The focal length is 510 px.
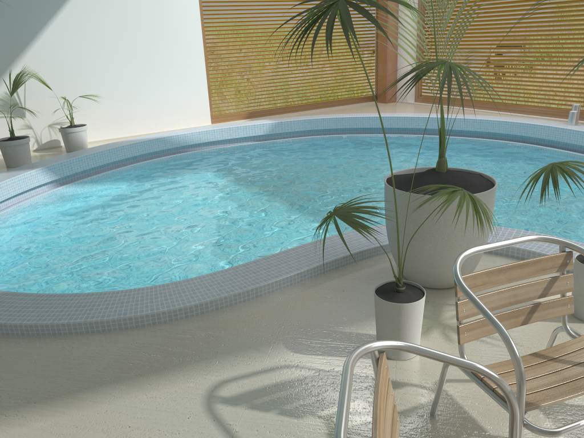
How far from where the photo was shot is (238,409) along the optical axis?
2.20m

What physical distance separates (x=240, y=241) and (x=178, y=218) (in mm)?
1022

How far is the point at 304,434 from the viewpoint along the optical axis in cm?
205

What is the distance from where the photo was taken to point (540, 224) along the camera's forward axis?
473 cm

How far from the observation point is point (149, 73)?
8.51m

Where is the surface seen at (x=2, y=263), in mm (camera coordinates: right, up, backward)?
(-2553, -395, -4462)

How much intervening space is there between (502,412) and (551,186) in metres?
4.39

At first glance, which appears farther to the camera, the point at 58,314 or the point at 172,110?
the point at 172,110

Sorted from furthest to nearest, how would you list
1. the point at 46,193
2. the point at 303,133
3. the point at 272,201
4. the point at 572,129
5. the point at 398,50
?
the point at 398,50
the point at 303,133
the point at 572,129
the point at 46,193
the point at 272,201

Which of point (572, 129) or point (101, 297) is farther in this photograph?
point (572, 129)

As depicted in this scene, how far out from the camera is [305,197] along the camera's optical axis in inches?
230

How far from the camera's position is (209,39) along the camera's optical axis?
370 inches

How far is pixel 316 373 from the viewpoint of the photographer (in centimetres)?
241

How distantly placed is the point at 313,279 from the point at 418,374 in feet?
3.67

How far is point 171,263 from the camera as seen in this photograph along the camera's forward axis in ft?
14.1

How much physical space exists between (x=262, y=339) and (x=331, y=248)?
1080mm

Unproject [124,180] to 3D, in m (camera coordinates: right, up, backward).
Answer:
(-2.30, 0.53, -6.96)

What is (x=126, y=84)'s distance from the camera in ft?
27.5

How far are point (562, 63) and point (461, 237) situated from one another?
43.8 ft

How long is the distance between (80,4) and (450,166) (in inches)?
237

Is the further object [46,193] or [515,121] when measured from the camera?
[515,121]

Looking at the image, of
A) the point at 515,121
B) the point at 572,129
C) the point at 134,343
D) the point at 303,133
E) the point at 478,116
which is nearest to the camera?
the point at 134,343

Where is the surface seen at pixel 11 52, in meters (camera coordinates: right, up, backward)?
(-4.10, 2.43, -7.40)
